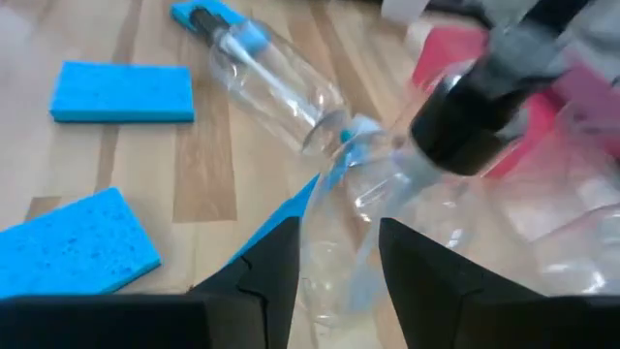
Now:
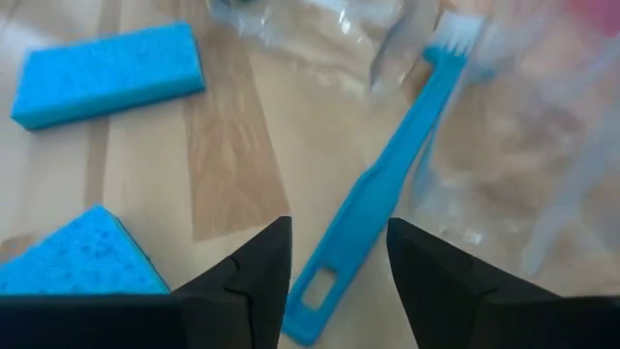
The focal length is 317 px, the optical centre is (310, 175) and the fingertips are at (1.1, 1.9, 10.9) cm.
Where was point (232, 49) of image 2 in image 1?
[218, 97]
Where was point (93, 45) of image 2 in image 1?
[114, 68]
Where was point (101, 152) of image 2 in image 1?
[110, 150]
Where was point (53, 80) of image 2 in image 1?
[82, 91]
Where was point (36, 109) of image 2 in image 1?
[69, 109]
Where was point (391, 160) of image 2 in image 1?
[303, 198]
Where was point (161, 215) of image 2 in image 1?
[151, 202]
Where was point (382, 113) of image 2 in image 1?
[307, 166]
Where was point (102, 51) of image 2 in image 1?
[121, 77]
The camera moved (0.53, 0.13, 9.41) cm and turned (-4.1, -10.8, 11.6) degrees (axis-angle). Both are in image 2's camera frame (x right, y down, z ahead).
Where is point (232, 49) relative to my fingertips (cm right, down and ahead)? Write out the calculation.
Match in image 1: (218, 97)
Lens distortion: small
Without the rotation = (218, 97) rotated by (4.1, 10.8, -11.6) degrees = (263, 90)
Parallax in y = 90 - 49 = 41 px
Pixels from centre = 90 - 175 = -85 px
Depth = (focal length · move down - pixels from centre · move ahead) / parallax = (317 · 0.13 - (-85) · 9.41) / 41 = (41.21 - (-799.85)) / 41 = 841.06 / 41 = 20.5 cm
Right of the camera = (x - centre x) · depth / focal length = (232 - 310) · 20.5 / 317 = -5.0 cm
Down from the camera = (y - centre y) · depth / focal length = (49 - 175) · 20.5 / 317 = -8.1 cm
From the fingertips = (right, down, depth) - fingertips = (-5.0, -8.1, 20.5) - (1.1, 1.9, 10.9) = (-6.1, -10.0, 9.6) cm
Between the fingers? no
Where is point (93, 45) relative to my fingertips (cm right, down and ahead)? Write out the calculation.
Match in image 1: (114, 68)
Lens distortion: small
Without the rotation = (114, 68) rotated by (4.1, 10.8, -11.6) degrees = (168, 87)
Parallax in x = 168 - 93 = 75 px
Pixels from centre = 168 - 310 = -142 px
Depth = (focal length · move right - pixels from centre · move ahead) / parallax = (317 · 0.53 - (-142) · 9.41) / 75 = (168.01 - (-1336.22)) / 75 = 1504.23 / 75 = 20.1 cm
Right of the camera ≈ -13.9 cm
Down from the camera ≈ -8.3 cm
From the fingertips = (right, down, depth) - fingertips = (-13.9, -8.3, 20.1) - (1.1, 1.9, 10.9) = (-15.0, -10.2, 9.2) cm
Between the fingers? no
